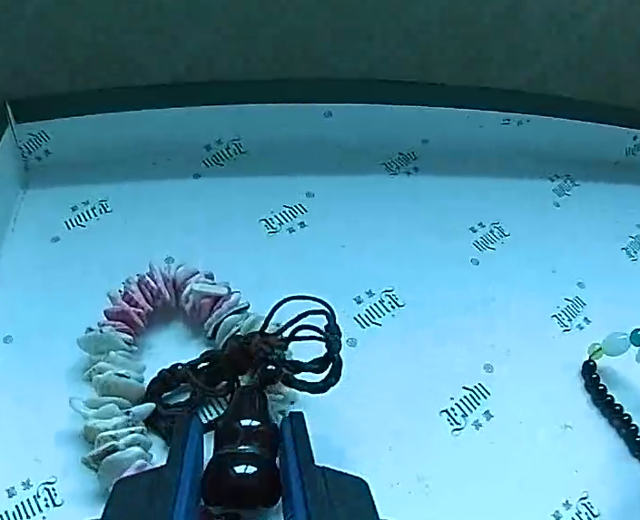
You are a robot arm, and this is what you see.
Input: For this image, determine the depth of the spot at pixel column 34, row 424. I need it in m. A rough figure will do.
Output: 0.14 metres
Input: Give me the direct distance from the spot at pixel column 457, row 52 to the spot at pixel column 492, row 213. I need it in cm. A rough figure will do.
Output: 23 centimetres
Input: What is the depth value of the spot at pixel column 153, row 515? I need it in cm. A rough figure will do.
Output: 8 centimetres
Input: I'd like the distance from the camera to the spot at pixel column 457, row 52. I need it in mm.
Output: 397 millimetres
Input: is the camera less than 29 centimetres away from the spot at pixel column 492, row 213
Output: yes
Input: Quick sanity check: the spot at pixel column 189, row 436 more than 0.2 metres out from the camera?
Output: no
